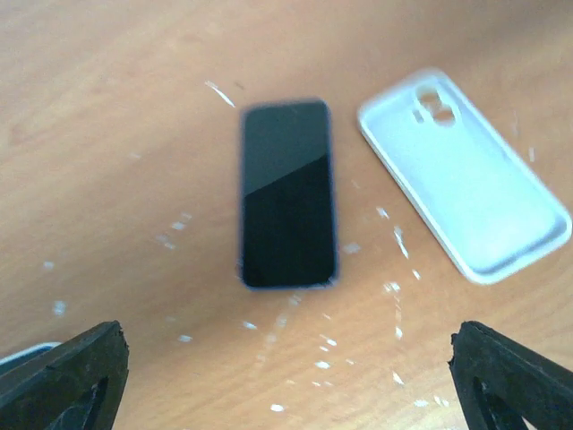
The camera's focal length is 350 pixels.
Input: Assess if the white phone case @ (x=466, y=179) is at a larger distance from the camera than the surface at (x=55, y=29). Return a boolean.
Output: false
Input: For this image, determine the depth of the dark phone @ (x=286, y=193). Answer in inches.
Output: ~10.5 in
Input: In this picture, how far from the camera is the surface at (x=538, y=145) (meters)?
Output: ~0.252 m
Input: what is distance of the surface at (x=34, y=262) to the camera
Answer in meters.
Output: ~0.291 m
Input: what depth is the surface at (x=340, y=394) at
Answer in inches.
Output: ~8.9 in
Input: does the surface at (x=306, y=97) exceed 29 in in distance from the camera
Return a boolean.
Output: false
